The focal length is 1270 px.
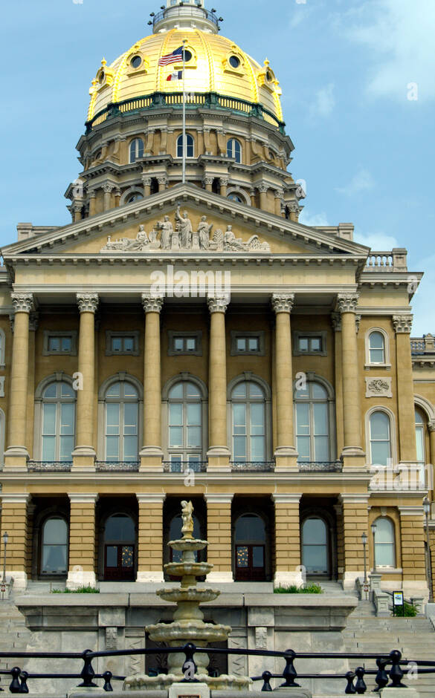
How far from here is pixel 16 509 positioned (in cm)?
5803

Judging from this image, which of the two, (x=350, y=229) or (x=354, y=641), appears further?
(x=350, y=229)

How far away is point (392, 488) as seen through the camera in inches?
2449

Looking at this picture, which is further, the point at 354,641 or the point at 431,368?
the point at 431,368

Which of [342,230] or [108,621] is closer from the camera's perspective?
[108,621]

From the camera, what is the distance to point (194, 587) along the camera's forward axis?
27.0 m

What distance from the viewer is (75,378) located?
198 ft

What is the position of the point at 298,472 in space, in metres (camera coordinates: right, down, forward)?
(3.72, 5.68, 58.39)

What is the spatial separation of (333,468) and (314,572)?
5.35m

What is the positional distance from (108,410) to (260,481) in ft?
29.8

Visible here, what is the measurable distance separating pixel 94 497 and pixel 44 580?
5813mm

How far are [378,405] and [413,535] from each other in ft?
21.7

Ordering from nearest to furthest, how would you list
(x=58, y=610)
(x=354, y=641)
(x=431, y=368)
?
(x=58, y=610) → (x=354, y=641) → (x=431, y=368)

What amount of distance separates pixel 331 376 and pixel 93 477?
43.1 ft

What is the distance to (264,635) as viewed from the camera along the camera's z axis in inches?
1273

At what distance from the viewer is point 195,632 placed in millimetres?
25932

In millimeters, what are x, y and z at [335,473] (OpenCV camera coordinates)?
(5423, 5713, 58430)

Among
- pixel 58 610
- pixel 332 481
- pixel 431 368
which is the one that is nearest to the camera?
pixel 58 610

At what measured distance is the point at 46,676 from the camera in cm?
2111

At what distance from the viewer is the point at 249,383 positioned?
63.0m

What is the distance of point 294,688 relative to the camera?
76.2ft

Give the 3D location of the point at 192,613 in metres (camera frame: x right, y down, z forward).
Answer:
(-0.52, 5.61, 26.94)

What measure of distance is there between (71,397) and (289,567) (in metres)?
13.7
